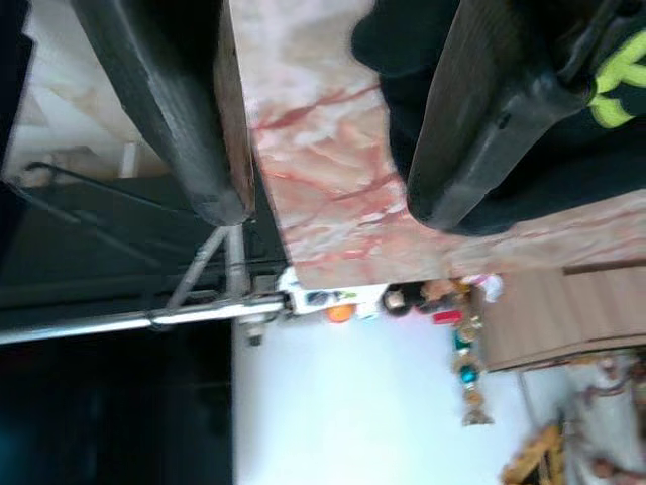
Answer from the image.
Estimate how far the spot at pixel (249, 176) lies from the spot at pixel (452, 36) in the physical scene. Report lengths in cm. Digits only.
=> 5.3
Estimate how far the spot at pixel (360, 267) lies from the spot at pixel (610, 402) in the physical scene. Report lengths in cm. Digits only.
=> 97.2
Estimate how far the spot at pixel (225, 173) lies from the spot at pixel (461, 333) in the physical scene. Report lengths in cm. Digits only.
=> 134.4
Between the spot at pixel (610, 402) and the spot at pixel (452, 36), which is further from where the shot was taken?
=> spot at pixel (610, 402)
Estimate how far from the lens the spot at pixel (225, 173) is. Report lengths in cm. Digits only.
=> 7.1
